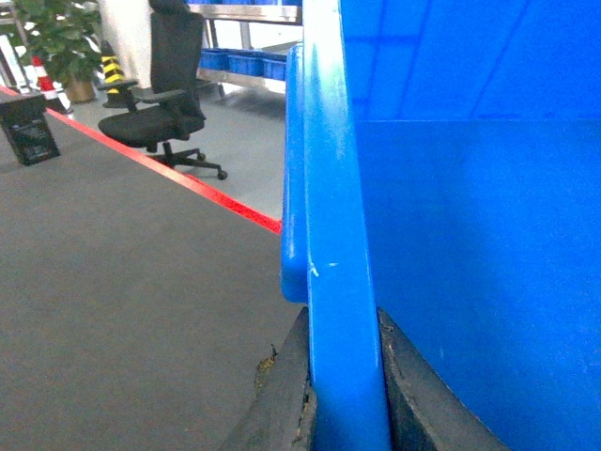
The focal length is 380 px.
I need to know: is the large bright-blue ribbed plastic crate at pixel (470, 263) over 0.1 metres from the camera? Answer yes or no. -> yes
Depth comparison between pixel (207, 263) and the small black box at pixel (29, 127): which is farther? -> I'd go with the small black box at pixel (29, 127).
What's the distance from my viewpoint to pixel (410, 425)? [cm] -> Around 7 centimetres.
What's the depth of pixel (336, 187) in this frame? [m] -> Pixel (336, 187) sits about 0.10 metres away.
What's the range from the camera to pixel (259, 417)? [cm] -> It's 7 centimetres away.
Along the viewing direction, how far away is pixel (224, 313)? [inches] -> 19 inches or so.
